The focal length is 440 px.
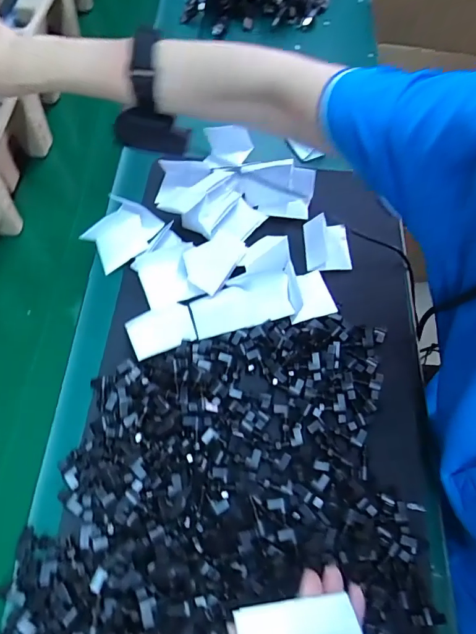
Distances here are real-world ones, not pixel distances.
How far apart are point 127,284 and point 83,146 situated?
1.029 ft

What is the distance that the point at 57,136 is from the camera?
62.4 cm

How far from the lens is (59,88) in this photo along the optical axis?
0.382 m

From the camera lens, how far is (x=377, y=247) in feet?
1.563

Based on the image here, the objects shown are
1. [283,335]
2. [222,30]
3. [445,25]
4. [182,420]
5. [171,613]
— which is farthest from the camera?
[445,25]

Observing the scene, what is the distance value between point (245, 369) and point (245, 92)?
0.247 meters

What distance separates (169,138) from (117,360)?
0.214 meters

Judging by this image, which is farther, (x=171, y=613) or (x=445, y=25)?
(x=445, y=25)

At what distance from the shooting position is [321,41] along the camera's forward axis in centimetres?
70.4

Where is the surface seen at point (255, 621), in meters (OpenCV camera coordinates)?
(0.009, 0.157, 0.227)

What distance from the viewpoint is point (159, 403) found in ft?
1.263

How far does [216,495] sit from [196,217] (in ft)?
0.910

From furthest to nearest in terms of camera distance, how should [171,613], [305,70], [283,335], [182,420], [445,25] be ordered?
[445,25] → [283,335] → [182,420] → [305,70] → [171,613]

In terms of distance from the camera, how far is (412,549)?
0.350 metres

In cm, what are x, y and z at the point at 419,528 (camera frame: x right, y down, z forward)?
(15.2, 17.7, 36.8)

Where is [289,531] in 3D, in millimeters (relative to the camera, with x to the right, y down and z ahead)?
(39, 163, 334)

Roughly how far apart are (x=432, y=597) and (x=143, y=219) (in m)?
0.436

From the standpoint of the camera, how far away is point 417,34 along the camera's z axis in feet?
2.500

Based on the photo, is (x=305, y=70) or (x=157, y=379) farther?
(x=157, y=379)

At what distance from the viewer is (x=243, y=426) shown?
39.1 cm

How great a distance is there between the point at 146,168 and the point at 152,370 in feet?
0.827

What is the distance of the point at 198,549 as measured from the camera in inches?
13.49

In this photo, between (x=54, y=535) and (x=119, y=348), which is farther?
(x=119, y=348)
